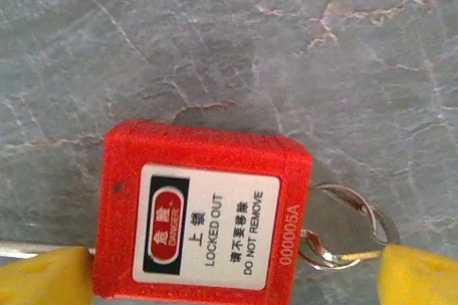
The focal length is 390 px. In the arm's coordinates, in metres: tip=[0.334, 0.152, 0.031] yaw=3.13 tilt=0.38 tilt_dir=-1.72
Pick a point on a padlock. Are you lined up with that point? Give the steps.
Padlock: pixel (201, 227)
Where the gripper would land: (236, 265)
Error right in the image ≈ -0.008 m
Error up in the image ≈ 0.012 m
Image right, in the arm's axes = (cos(yaw), sin(yaw)) = (cos(3.13), sin(3.13)) = (-1.000, 0.012)
Image up, in the arm's axes = (-sin(yaw), cos(yaw)) = (-0.012, -1.000)
Move = error right × image right + error up × image up = -0.008 × (-1.000, 0.012) + 0.012 × (-0.012, -1.000) = (0.008, -0.012) m
New position = tip + move = (0.334, 0.152) + (0.008, -0.012) = (0.342, 0.140) m
Length of the move = √(0.008² + (-0.012)²) = 0.014 m
Lined up (within 0.02 m)? 0.014 < 0.02, so yes
